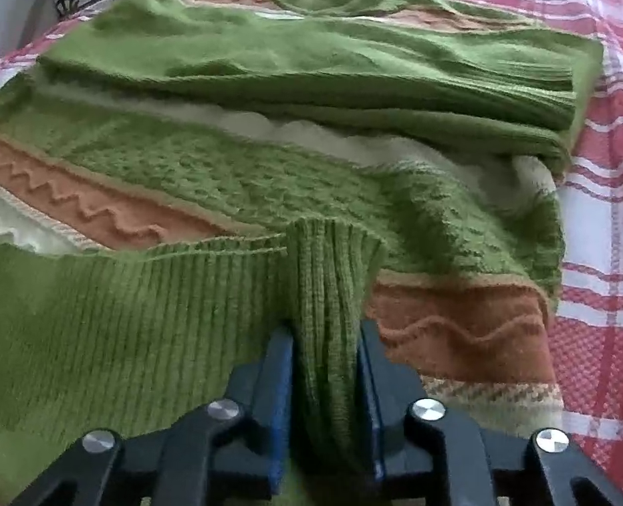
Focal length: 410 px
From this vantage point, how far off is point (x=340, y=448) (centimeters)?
9.4 centimeters.
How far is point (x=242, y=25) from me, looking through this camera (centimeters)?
The depth is 26.1 centimeters.
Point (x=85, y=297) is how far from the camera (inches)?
Approximately 5.4 inches.
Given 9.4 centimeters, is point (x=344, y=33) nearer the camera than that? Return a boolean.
False
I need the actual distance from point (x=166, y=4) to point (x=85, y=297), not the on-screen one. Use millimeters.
Close to 282 millimeters.
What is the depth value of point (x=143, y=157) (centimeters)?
I'd estimate 19.3 centimeters.
